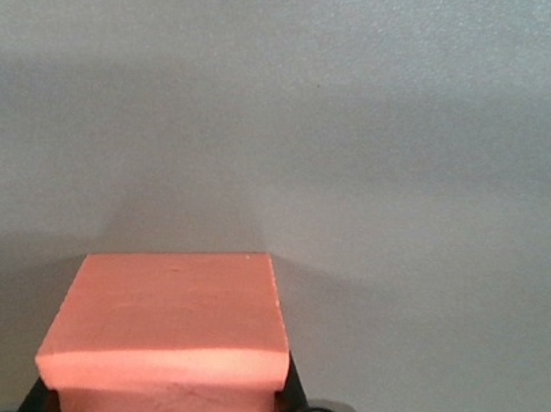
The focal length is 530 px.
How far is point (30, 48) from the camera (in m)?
0.163
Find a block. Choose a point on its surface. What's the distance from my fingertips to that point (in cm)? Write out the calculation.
Where the fingertips would meet: at (172, 370), depth: about 16.4 cm
Block: at (163, 354), depth: about 12.2 cm
Forward = object depth - fingertip depth = 12.2 - 16.4 = -4.2 cm
Right of the fingertips: about 0.1 cm
Down from the fingertips: about -1.9 cm
Straight-line distance = sqrt(forward^2 + right^2 + down^2) = sqrt((-4.2)^2 + 0.1^2 + (-1.9)^2) = 4.6 cm
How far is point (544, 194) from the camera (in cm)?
17.1
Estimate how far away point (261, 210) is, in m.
0.174
